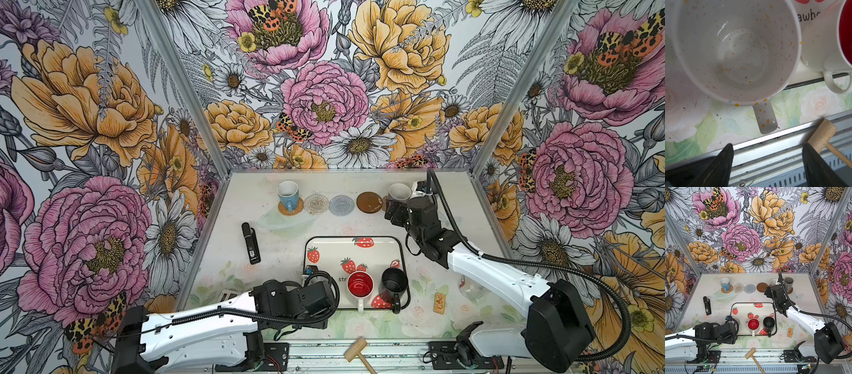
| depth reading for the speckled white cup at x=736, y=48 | 16 cm |
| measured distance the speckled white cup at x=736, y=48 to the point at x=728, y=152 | 13 cm |
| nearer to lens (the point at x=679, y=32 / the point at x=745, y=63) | the point at x=679, y=32 |
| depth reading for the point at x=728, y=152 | 9 cm |
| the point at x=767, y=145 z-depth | 20 cm |
